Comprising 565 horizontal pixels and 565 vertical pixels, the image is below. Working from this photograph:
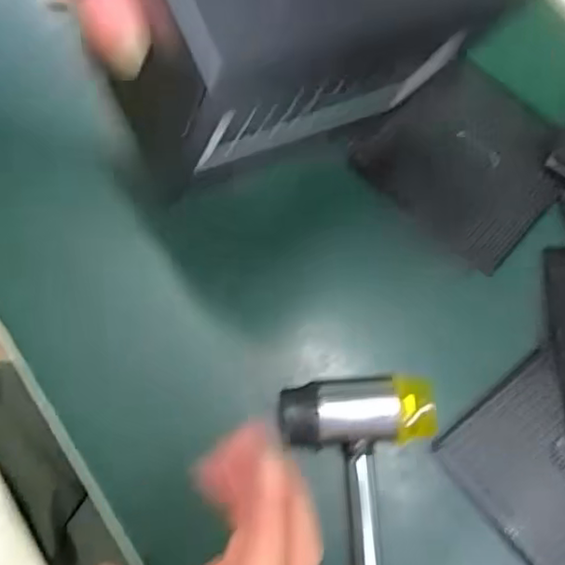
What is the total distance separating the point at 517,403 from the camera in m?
0.325

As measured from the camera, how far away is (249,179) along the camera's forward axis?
390 mm

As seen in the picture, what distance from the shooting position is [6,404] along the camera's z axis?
0.500 meters

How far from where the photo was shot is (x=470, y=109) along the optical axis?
14.17 inches

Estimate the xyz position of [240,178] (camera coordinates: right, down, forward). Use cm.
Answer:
(-2.6, -6.6, 39.1)

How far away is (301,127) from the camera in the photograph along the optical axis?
23.6cm

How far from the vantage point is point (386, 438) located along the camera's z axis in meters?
0.319

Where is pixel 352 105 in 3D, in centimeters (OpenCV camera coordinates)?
(2.7, -6.7, 23.4)

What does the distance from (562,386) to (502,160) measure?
13.3 centimetres

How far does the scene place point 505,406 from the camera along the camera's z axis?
0.327m

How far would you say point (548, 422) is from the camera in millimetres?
316

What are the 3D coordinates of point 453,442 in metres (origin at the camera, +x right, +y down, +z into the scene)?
(0.092, 0.085, 0.328)

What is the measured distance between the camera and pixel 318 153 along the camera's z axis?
14.75 inches
